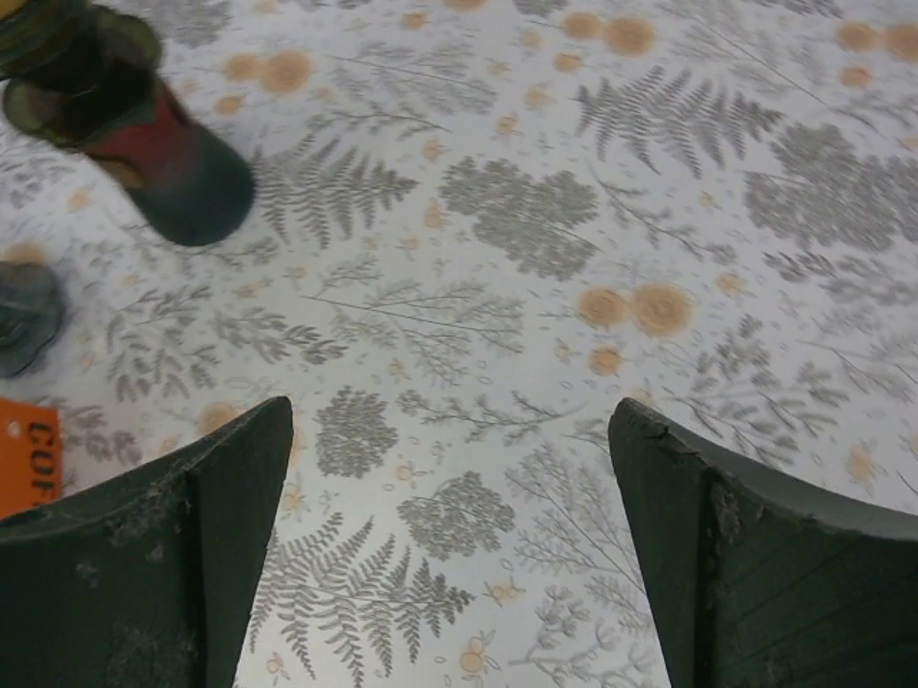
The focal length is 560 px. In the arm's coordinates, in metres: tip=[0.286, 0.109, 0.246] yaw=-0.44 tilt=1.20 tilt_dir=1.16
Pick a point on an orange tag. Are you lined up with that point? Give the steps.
Orange tag: at (30, 430)
Where the gripper would land if it went straight down: (481, 482)
Error right in the image ≈ -0.303 m
Error up in the image ≈ 0.038 m
Image right, in the arm's axes = (cos(yaw), sin(yaw)) = (cos(-0.44), sin(-0.44)) = (0.905, -0.426)
Image up, in the arm's axes = (-sin(yaw), cos(yaw)) = (0.426, 0.905)
Move = error right × image right + error up × image up = -0.303 × (0.905, -0.426) + 0.038 × (0.426, 0.905) = (-0.258, 0.163) m
Goal = tip + move = (0.286, 0.109) + (-0.258, 0.163) = (0.028, 0.272) m
Distance to move = √((-0.258)² + 0.163²) = 0.305 m
Lined up (within 0.02 m)? 0.305 ≥ 0.02, so no
